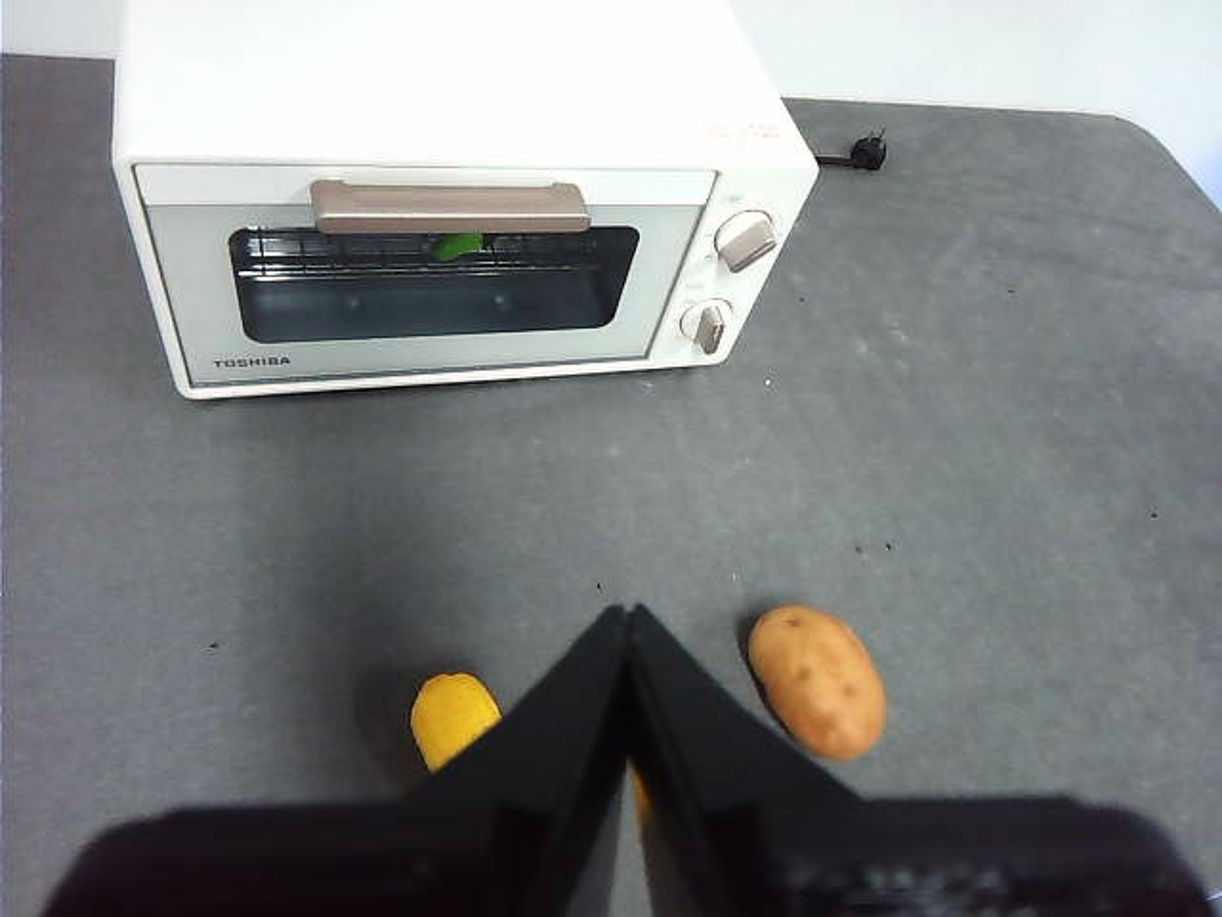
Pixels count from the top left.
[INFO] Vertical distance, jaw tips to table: 36.7 cm
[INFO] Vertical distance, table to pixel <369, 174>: 19.9 cm
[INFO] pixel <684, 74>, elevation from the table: 20.7 cm
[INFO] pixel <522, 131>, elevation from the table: 20.8 cm
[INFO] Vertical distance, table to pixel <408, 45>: 20.8 cm
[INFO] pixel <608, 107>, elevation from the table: 20.8 cm
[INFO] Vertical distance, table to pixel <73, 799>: 0.0 cm
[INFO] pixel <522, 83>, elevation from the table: 20.8 cm
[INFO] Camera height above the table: 48.2 cm
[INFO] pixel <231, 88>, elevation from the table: 20.8 cm
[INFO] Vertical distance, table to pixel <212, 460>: 0.0 cm
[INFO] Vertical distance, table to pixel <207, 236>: 15.9 cm
